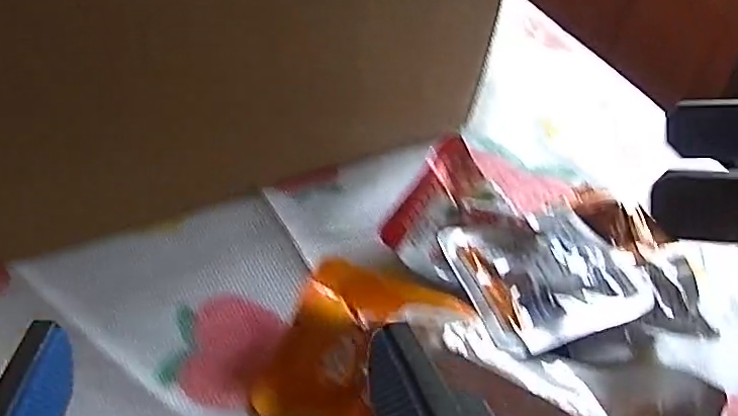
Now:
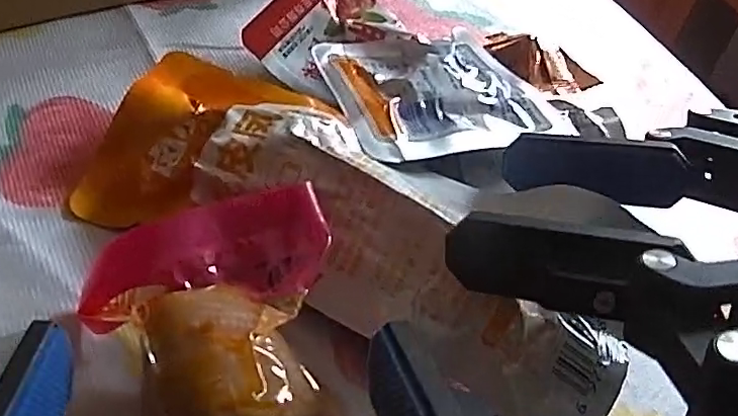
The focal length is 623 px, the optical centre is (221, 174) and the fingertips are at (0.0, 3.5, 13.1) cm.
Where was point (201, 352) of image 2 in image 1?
out of view
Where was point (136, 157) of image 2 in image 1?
[310, 362]
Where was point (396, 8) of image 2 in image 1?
[497, 174]
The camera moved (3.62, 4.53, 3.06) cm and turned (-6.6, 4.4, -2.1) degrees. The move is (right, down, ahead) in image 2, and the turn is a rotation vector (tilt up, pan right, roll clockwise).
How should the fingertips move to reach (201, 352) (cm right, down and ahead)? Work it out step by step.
In image 1: out of view, so can't triangulate
Estimated depth ~ 11.4 cm
Right of the camera = (x - centre x) * depth / focal length = (201 - 221) * 11.4 / 623 = -0.4 cm
Down from the camera = (y - centre y) * depth / focal length = (352 - 174) * 11.4 / 623 = 3.3 cm
Offset = (right, down, depth) - fingertips = (-0.4, 3.3, 11.4) - (0.0, 3.5, 13.1) = (-0.4, -0.2, -1.7) cm
Between the fingers? yes
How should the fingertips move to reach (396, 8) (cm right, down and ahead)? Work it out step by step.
In image 1: (497, 174)
Lens distortion: too large to triangulate
Estimated depth ~ 27.3 cm
Right of the camera ~ 8.1 cm
Down from the camera ~ -7.7 cm
Offset = (right, down, depth) - fingertips = (8.1, -7.7, 27.3) - (0.0, 3.5, 13.1) = (8.1, -11.2, 14.2) cm
Between the fingers? no
